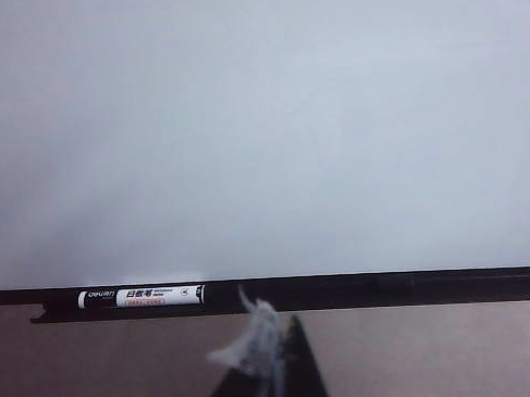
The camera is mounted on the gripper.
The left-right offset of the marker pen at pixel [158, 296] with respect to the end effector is one hundred forty-five millimetres to the left.
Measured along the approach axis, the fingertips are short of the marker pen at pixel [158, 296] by two hundred fifty-two millimetres.
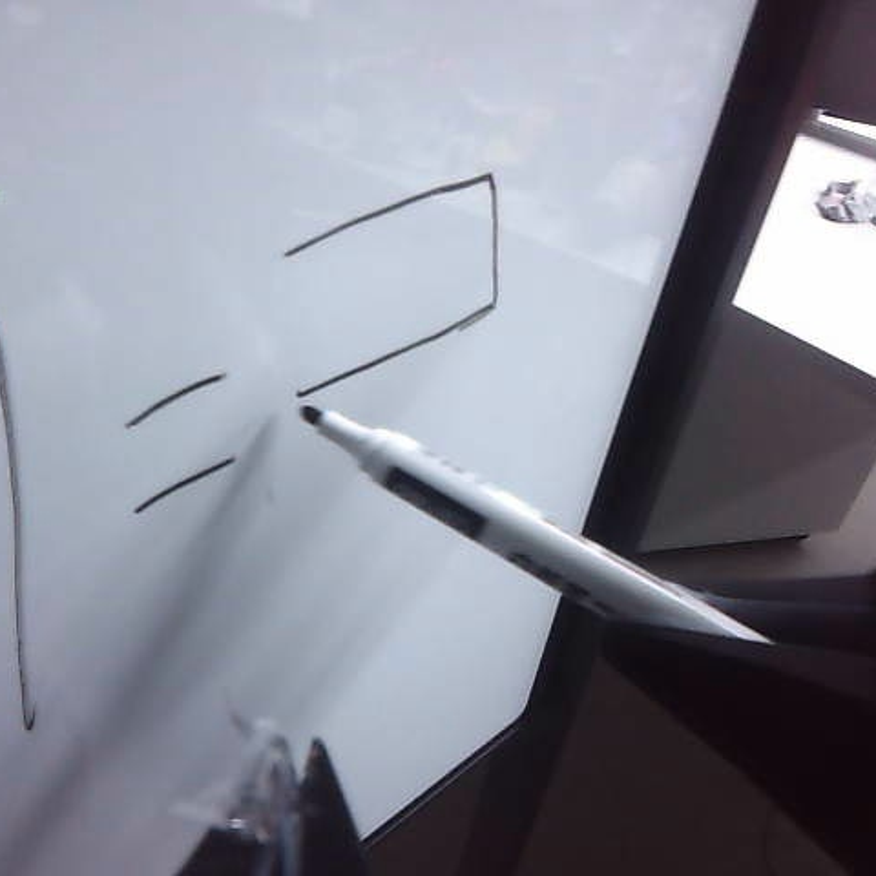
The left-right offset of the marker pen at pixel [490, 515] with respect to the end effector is thirty-seven millimetres to the right.
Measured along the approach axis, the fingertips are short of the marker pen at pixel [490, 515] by one hundred seven millimetres.
